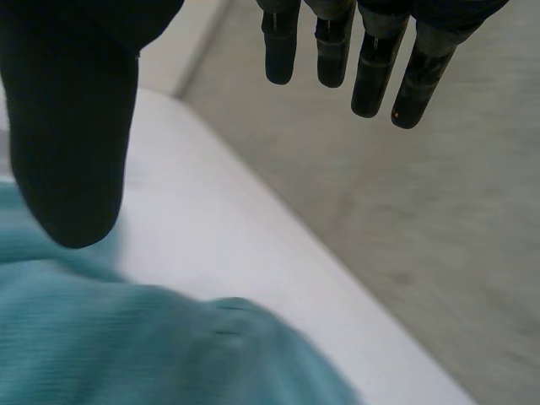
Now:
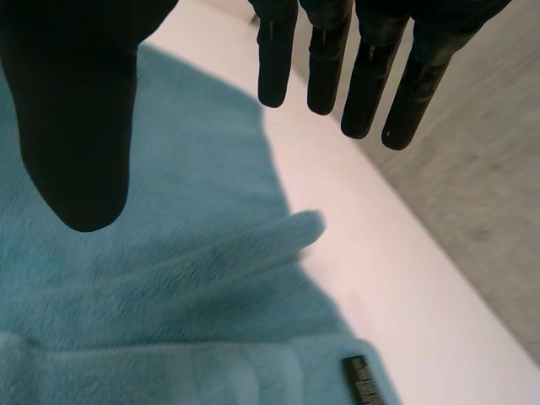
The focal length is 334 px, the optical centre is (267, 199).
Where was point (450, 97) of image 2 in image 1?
[355, 155]
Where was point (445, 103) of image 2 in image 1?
[351, 160]
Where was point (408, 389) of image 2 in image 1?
out of view
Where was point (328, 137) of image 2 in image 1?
[252, 199]
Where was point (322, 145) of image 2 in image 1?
[246, 208]
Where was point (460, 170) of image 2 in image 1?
[374, 220]
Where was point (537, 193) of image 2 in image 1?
[438, 234]
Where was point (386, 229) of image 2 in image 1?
[314, 284]
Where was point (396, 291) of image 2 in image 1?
[328, 347]
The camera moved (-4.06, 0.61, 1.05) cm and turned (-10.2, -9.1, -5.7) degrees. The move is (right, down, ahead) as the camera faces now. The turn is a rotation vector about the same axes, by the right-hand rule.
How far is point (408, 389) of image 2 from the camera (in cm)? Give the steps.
Same point in image 1: out of view, so can't triangulate
Depth ≈ 38.0 cm
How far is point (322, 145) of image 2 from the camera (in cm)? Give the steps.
Same point in image 1: (246, 208)
Lens distortion: small
With the camera's turn undone = (246, 208) rotated by (10.2, 9.1, 5.7) degrees = (301, 149)
Disparity in x = 301 - 322 = -21 px
Pixels from centre = 301 - 267 = 34 px
Depth = (focal length · move right - pixels from centre · move ahead) / disparity = (334 · (-4.06) - 34 · 1.05) / (-21) = (-1356.04 - 35.7) / (-21) = -1391.74 / (-21) = 66.3 cm
